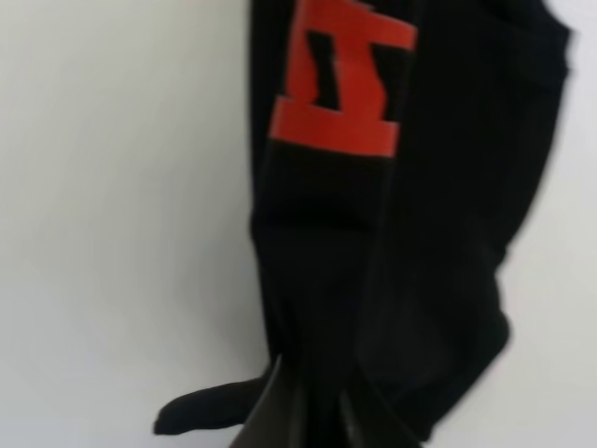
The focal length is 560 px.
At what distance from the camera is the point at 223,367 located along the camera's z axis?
0.988 ft

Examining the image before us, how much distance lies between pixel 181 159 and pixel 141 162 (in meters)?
0.02

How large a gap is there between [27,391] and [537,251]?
0.928 feet

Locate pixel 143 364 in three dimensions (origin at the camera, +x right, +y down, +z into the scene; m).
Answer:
(-0.079, 0.070, 0.291)

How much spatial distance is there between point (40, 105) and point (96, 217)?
55 mm

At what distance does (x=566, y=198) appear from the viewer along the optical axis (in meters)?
0.32

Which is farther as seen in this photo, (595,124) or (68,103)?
(595,124)

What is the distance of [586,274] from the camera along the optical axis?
33.7cm

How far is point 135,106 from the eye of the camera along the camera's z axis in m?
0.26

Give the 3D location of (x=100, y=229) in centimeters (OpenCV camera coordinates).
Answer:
(-9.4, 0.0, 27.1)

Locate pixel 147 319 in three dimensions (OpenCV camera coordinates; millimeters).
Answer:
(-75, 46, 286)

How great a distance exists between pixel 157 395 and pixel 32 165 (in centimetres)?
13.1

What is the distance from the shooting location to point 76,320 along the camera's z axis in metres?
0.28

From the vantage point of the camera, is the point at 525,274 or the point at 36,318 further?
the point at 525,274

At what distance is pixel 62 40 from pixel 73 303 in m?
0.12

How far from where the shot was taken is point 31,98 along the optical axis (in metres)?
0.25

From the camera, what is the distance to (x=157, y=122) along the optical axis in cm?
26.6

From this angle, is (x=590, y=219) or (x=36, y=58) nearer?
(x=36, y=58)

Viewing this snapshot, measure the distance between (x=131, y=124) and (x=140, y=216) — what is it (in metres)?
0.04

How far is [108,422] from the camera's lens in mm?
295

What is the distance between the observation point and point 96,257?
0.27 meters
